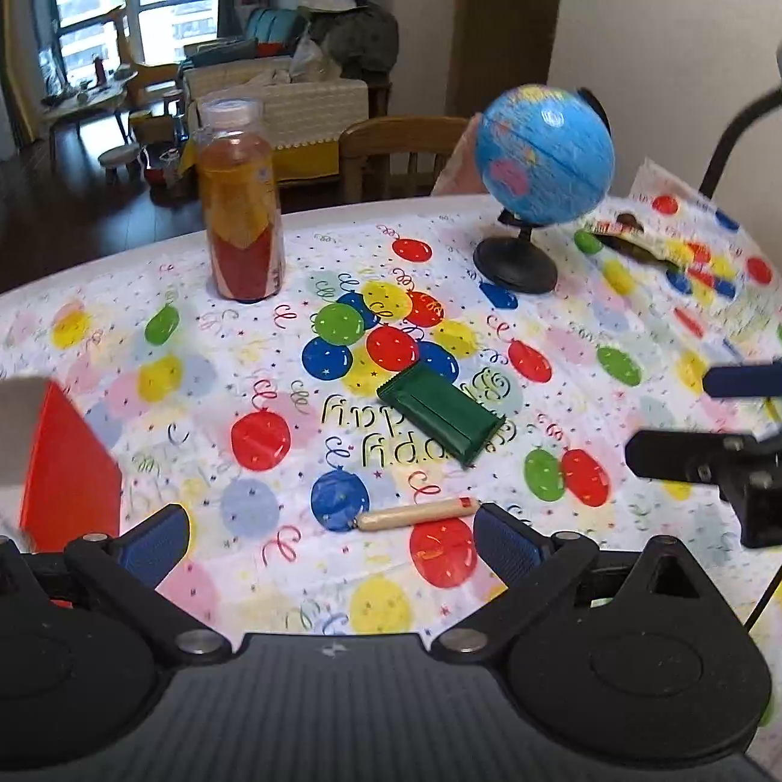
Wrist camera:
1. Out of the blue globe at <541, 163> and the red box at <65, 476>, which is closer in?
red box
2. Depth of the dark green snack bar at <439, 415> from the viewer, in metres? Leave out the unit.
0.318
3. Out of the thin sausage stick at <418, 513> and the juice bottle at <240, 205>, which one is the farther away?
juice bottle
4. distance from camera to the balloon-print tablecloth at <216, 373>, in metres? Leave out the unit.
0.356
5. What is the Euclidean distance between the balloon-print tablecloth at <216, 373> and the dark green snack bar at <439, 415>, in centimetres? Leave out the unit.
17.8
